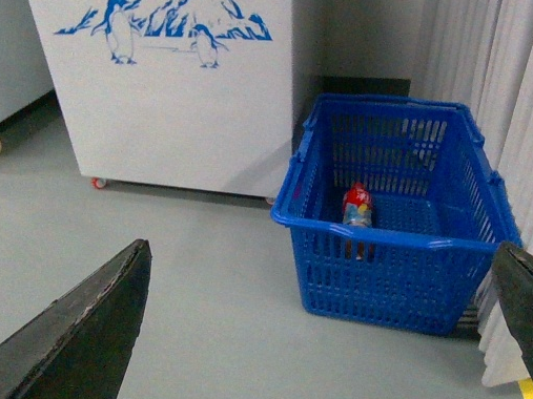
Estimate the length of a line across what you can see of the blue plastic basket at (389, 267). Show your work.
Physical size ≈ 32.4 cm
Edge pixels: (277, 198), (516, 228)
Size in the image = sqrt((516 - 277)^2 + (228 - 198)^2) = 241 px
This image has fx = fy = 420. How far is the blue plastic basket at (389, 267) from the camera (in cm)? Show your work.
Distance = focal length * physical size / size in the image = 420 * 32.4 / 241 = 56.5 cm
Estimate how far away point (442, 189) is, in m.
0.90
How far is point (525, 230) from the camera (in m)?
0.56
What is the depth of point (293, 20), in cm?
74.0
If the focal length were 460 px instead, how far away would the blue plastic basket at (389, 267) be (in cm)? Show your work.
Distance = focal length * physical size / size in the image = 460 * 32.4 / 241 = 61.8 cm
